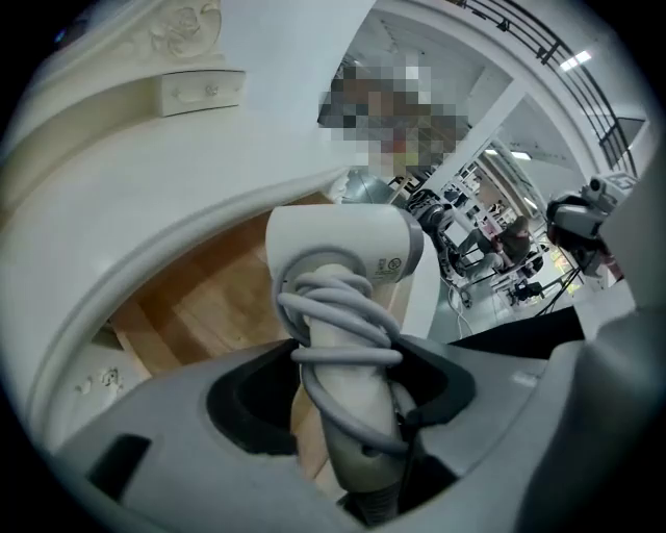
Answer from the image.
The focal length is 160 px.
Operator: the spot at (358, 331) further than 43 millimetres from cam
Robot: Yes.
Operator: Report the depth value at the spot at (365, 197). Roughly is fine. Don't use digits.
Robot: Two thousand eighteen millimetres.
Operator: the depth at the spot at (211, 195)? Roughly is fine. Don't use digits.
Robot: One hundred eighteen millimetres.
Operator: Distance from the spot at (358, 331) to the spot at (403, 198)? Roughly is fine. Don't use digits.
Robot: Two thousand nine hundred sixty-three millimetres.
Operator: depth of the spot at (259, 267)
Roughly is fine. Don't use digits.
Robot: Two hundred forty-one millimetres.
Operator: How much is the distance from the spot at (365, 197) to the spot at (211, 195)? Roughly is fine. Don't use digits.
Robot: Two thousand one hundred fifty-one millimetres.
Operator: The spot at (467, 309) vs the spot at (246, 137), which is nearer the lens?
Robot: The spot at (246, 137).
Operator: distance from camera to the spot at (403, 198)? Roughly is fine. Don't use digits.
Robot: Two thousand five hundred twenty millimetres.
